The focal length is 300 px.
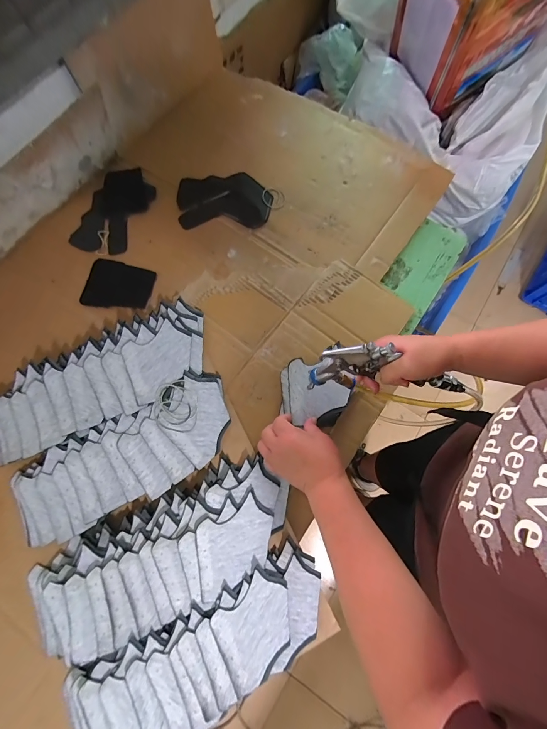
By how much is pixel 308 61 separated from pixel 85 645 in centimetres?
147.5

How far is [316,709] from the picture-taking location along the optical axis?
3.303 ft

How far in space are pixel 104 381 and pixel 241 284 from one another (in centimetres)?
28.4

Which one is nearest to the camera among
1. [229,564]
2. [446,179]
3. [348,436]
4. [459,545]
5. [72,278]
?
[459,545]

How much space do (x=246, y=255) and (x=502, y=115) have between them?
73.3cm

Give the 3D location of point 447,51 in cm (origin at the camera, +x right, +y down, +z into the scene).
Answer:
(35.8, -64.3, 62.1)

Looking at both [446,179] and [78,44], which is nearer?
[78,44]

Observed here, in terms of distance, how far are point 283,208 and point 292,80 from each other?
2.549 feet

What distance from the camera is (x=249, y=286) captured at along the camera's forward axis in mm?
562

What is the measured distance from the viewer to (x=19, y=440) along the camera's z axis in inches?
18.09

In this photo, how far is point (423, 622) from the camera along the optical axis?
0.273 metres

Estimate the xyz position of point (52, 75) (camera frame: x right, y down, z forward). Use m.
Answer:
(-0.375, -0.492, 0.513)

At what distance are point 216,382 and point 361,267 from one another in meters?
0.349

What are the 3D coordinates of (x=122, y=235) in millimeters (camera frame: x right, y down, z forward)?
(-299, -255, 596)

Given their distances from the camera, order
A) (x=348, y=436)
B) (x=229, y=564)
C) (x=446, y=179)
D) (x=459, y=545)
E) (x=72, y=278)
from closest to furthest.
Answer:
(x=459, y=545) → (x=229, y=564) → (x=348, y=436) → (x=72, y=278) → (x=446, y=179)

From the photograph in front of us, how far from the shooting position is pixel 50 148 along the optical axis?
19.20 inches

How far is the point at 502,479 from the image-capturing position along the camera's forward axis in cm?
22.9

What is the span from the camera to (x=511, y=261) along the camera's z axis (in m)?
1.435

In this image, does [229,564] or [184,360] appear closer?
[229,564]

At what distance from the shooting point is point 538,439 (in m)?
0.220

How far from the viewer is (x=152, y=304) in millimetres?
557

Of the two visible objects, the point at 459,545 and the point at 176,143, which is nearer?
the point at 459,545

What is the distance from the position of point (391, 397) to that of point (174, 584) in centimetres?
41.9
